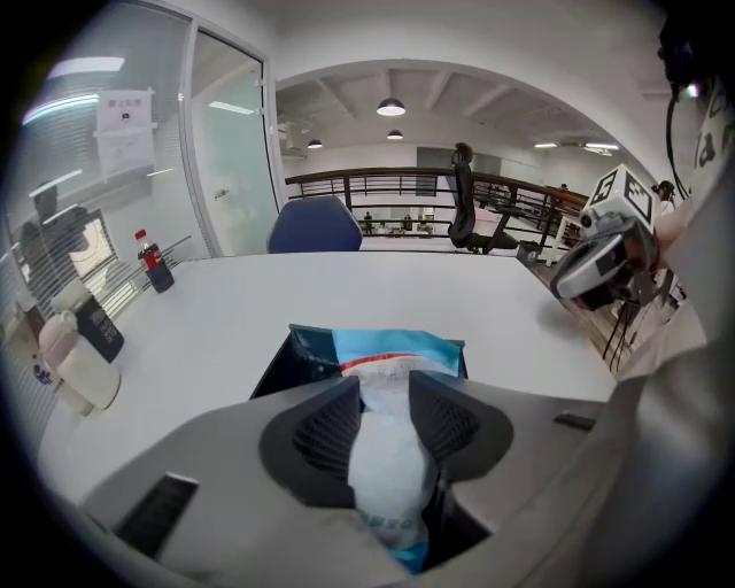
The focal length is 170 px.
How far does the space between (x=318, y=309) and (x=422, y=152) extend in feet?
16.509

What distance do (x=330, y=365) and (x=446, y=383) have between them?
10.3cm

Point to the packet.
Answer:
(387,459)

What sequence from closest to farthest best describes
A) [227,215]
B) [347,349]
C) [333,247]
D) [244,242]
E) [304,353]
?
[347,349], [304,353], [333,247], [227,215], [244,242]

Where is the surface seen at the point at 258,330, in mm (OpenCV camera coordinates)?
(-144, 50, 184)

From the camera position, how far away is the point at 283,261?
13.28 inches

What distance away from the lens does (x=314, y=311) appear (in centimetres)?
21.0

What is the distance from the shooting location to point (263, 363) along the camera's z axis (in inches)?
5.85

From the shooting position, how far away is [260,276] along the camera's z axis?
0.950 feet

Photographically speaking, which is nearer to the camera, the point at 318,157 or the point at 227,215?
the point at 227,215

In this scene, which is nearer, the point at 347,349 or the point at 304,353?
the point at 347,349

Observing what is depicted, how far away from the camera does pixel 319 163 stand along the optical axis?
3711mm

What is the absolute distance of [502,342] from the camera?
15.7 centimetres

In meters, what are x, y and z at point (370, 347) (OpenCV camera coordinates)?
(-0.004, 0.036, 0.104)

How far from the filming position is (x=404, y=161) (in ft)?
12.108

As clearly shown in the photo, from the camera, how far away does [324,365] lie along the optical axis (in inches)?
5.75

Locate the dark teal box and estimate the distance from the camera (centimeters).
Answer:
[285,358], 11.8 centimeters

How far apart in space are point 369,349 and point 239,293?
270 mm

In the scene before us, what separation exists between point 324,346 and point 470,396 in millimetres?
108
